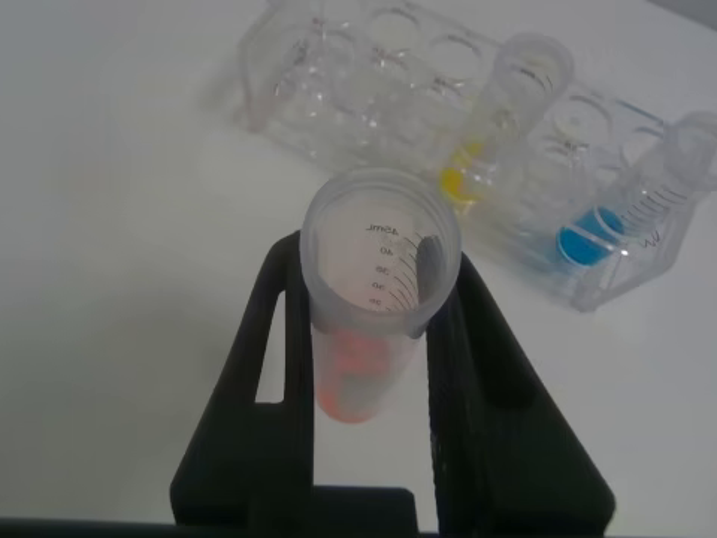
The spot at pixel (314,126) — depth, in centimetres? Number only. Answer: 31.6
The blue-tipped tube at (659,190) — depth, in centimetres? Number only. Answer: 19.9
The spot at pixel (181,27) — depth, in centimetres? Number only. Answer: 33.6
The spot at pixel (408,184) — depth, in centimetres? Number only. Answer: 10.2
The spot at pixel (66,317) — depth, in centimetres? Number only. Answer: 26.4
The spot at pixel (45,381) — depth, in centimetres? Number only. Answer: 25.2
